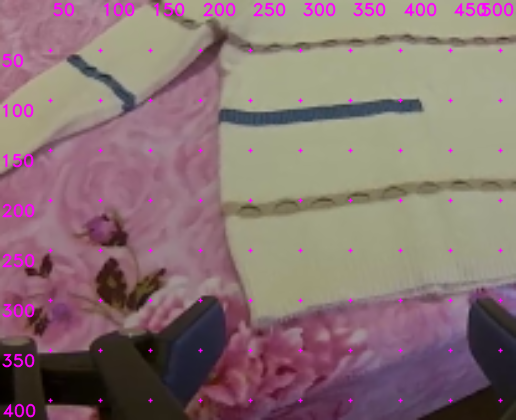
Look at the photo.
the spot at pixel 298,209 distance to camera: 504 mm.
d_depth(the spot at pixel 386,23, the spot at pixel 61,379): 550 mm.
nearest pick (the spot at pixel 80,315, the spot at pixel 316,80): The spot at pixel 80,315.
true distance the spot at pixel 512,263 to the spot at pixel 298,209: 211 mm.
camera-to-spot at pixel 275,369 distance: 442 mm.
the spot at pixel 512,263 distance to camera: 467 mm.
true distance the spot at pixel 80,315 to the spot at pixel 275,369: 178 mm.
